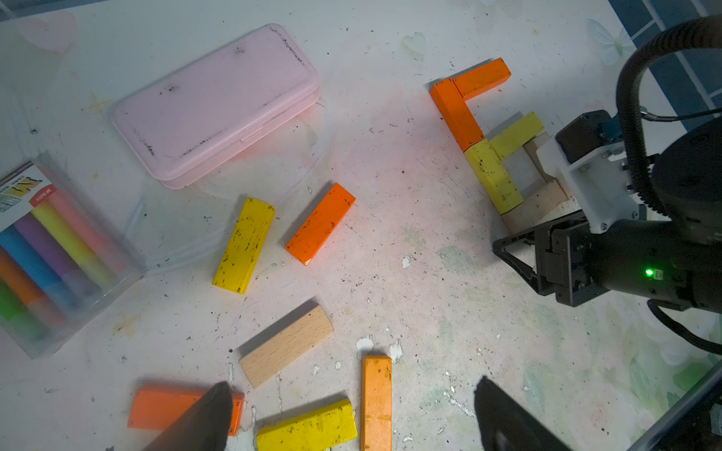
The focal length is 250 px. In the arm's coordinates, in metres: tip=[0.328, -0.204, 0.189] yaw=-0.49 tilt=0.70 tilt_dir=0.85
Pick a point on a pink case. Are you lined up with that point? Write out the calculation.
Pink case: at (217, 105)
Going straight down, the gripper lands at: (322, 331)
Offset right in the picture ≈ -0.110 m
Offset up in the picture ≈ 0.209 m
Picture right, in the arm's axes = (cos(yaw), sin(yaw)) = (cos(-0.49), sin(-0.49)) = (0.882, -0.471)
Picture up, in the arm's axes = (-sin(yaw), cos(yaw)) = (0.471, 0.882)
Move = offset right × picture right + offset up × picture up = -0.110 × (0.882, -0.471) + 0.209 × (0.471, 0.882) = (0.001, 0.236) m
New position = tip + move = (0.328, -0.204) + (0.001, 0.236) = (0.329, 0.032) m
Length of the move = √(0.001² + 0.236²) = 0.236 m
Lined up (within 0.02 m)? 0.236 ≥ 0.02, so no
